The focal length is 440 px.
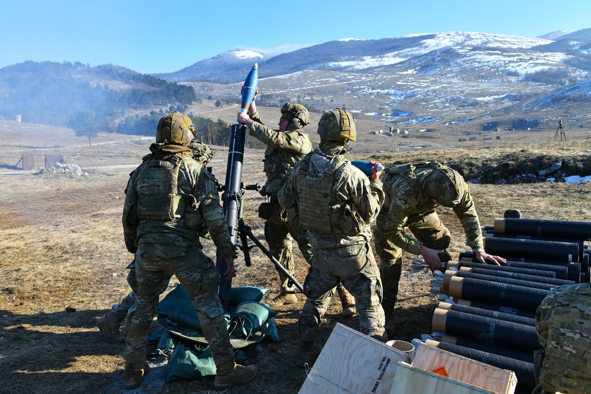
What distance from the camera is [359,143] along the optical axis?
5100 centimetres

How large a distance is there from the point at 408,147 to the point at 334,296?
1570 inches

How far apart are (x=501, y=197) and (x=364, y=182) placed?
8.20m

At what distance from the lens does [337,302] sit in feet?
19.9

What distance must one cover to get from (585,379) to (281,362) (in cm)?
305

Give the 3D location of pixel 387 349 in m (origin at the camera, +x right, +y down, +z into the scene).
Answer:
(0.55, 0.91, 2.62)

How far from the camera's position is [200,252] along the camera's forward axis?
4.11 metres

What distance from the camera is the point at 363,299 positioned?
12.7 feet

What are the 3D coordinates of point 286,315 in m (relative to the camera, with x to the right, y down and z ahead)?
(-0.11, 1.57, 5.87)

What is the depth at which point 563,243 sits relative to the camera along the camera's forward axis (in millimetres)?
4824

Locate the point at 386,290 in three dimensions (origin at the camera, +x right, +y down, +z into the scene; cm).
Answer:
(108, 111, 521)

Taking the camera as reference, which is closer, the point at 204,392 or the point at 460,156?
the point at 204,392

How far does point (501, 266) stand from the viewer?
4695mm

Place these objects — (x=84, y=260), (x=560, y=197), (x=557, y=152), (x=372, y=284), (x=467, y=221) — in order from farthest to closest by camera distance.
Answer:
(x=557, y=152) > (x=560, y=197) > (x=84, y=260) > (x=467, y=221) > (x=372, y=284)

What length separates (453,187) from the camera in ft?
15.0

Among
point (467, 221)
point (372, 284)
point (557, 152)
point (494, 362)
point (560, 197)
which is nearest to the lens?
point (494, 362)

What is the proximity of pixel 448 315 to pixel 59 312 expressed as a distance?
519cm

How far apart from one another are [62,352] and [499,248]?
5028mm

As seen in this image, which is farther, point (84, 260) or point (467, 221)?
point (84, 260)

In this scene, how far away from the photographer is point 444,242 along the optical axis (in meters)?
5.53

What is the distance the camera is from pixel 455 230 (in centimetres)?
868

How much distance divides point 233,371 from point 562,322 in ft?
9.47
